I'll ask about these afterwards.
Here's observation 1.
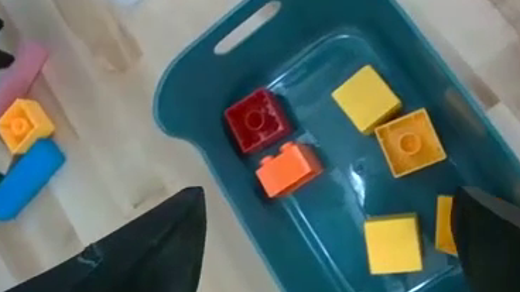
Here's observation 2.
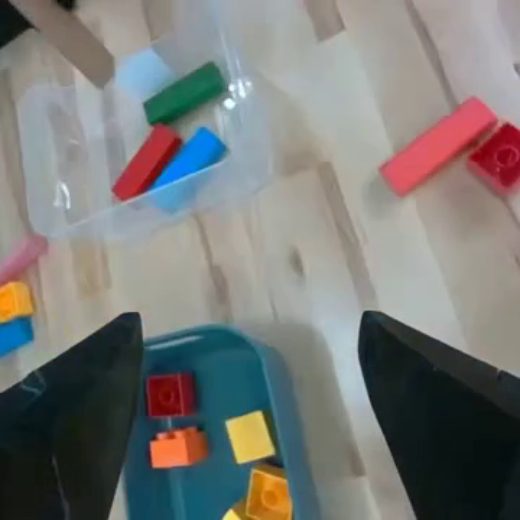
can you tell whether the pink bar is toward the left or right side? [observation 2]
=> right
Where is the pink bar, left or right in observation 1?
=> left
